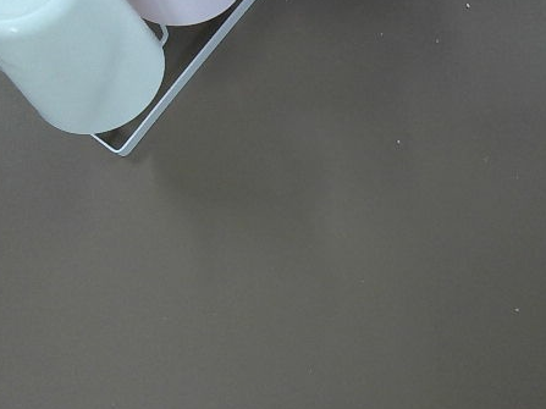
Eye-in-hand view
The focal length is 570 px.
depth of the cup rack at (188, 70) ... 39.1 centimeters
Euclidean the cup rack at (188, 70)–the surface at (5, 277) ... 18.6 centimeters
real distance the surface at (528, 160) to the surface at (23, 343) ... 35.8 centimeters
